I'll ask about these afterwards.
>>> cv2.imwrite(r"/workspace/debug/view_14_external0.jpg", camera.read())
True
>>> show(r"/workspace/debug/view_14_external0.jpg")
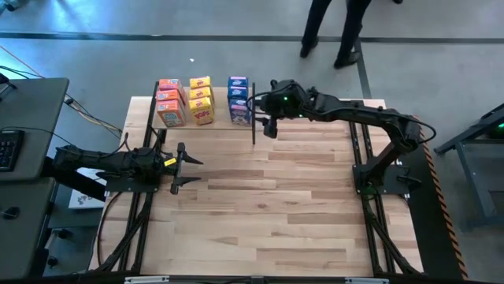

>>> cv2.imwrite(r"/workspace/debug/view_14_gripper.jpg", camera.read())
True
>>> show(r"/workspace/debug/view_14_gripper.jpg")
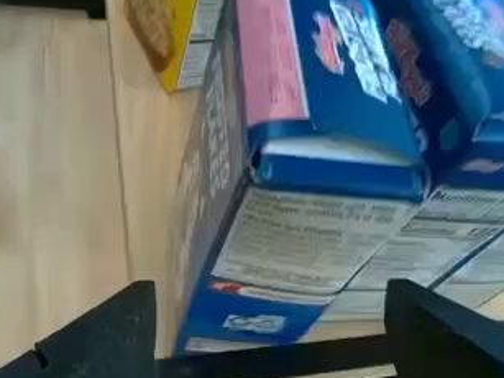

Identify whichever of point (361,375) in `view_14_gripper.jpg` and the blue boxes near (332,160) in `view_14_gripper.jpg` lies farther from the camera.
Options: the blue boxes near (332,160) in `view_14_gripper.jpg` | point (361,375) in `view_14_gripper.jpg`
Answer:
point (361,375) in `view_14_gripper.jpg`
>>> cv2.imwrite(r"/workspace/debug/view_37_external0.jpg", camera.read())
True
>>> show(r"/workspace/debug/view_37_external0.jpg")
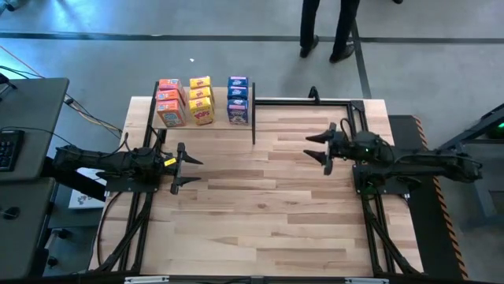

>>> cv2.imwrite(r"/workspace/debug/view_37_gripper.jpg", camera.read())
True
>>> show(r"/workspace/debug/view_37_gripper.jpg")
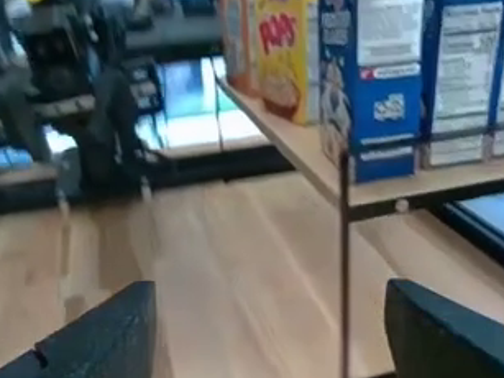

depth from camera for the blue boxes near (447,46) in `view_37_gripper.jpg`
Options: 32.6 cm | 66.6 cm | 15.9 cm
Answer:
32.6 cm
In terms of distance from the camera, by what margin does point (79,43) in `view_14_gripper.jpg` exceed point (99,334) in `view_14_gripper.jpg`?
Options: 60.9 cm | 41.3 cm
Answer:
41.3 cm
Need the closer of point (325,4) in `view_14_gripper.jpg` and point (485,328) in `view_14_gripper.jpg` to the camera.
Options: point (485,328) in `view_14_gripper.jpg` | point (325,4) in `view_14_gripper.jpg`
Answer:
point (485,328) in `view_14_gripper.jpg`
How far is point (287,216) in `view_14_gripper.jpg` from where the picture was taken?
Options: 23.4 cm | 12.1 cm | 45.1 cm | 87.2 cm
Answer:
12.1 cm
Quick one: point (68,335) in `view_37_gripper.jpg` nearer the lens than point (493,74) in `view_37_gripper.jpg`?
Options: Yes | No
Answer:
Yes
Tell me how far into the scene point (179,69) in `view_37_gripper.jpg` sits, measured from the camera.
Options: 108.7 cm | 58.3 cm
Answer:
108.7 cm
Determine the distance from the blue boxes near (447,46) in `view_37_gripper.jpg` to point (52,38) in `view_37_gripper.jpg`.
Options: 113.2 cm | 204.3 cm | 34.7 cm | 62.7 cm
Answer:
34.7 cm
